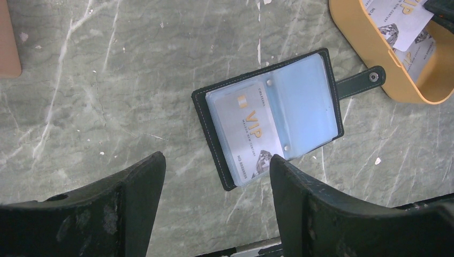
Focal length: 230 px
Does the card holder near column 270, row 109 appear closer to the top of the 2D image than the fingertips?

yes

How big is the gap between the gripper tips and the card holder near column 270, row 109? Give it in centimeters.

10.1 cm

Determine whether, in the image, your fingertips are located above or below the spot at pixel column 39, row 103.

below

